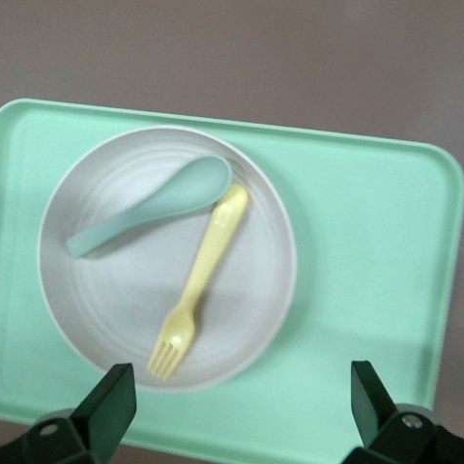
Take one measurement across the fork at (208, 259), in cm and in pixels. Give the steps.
Physical span ≈ 16.6 cm
Edges: (158, 376), (241, 185)
Apparent span = √((241 - 158)² + (376 - 185)²) = 208 px
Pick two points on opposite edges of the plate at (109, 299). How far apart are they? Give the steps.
Physical span ≈ 20.2 cm
Edges: (46, 209), (289, 304)
Apparent span = √((289 - 46)² + (304 - 209)²) = 261 px
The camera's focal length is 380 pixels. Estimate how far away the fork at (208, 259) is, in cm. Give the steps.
Depth = focal length · physical span / apparent span = 380 · 16.6 / 208 = 30.3 cm
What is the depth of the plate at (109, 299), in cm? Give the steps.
Depth = focal length · physical span / apparent span = 380 · 20.2 / 261 = 29.4 cm
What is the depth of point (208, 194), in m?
0.287
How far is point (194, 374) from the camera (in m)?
0.297
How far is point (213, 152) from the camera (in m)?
0.284
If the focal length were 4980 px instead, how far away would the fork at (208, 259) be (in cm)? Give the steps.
Depth = focal length · physical span / apparent span = 4980 · 16.6 / 208 = 397.4 cm
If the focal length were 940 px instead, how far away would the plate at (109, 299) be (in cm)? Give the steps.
Depth = focal length · physical span / apparent span = 940 · 20.2 / 261 = 72.8 cm
